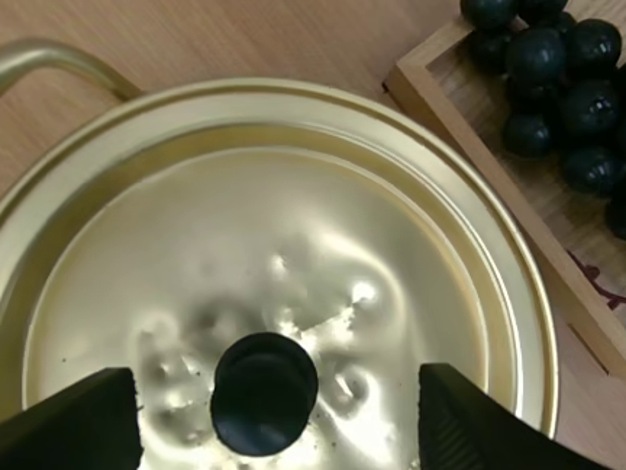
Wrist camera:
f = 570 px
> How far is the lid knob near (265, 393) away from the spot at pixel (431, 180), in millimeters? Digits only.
77
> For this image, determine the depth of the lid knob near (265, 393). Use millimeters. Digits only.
129
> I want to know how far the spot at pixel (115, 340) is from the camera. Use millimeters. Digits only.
155
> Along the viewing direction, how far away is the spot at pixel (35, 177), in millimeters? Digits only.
151
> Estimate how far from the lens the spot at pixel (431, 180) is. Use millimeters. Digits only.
163
